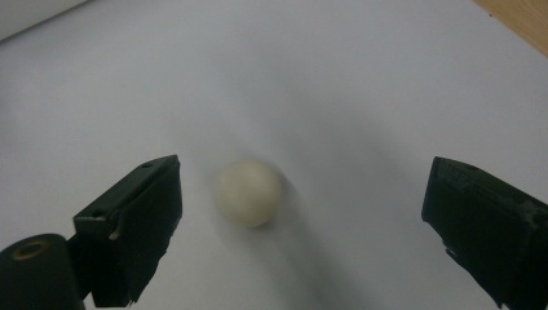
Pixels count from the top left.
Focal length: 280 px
Input: Depth difference? pixel column 372, row 21 vs. the small white ball at column 250, row 193. Use centimeters. Tell me briefly.
Output: It's 8.9 centimetres farther away.
Input: Where along the depth axis is pixel column 376, row 116, counting from the camera in centimeters? Tell me briefly.
Output: It's about 21.0 centimetres away.
Input: How far does pixel column 133, row 53 sit from the small white ball at column 250, row 193 in centimeters? Tell me briefly.
Output: Looks like 15.7 centimetres.
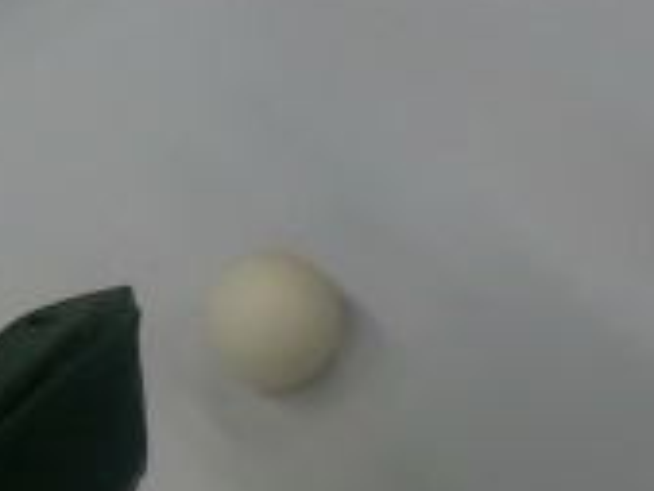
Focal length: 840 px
Input: Depth difference? pixel column 485, row 272 vs. pixel column 59, row 357. Use centimeters. Tell me briefly.
Output: It's 19.7 centimetres farther away.
Input: Where along the depth axis is the ball at column 268, row 322, counting from the camera in centimeters? Tell me briefly.
Output: It's about 22.9 centimetres away.
Input: How far does pixel column 485, row 272 sit from the ball at column 268, row 322 in centimeters? Tell me briefly.
Output: Looks like 8.2 centimetres.
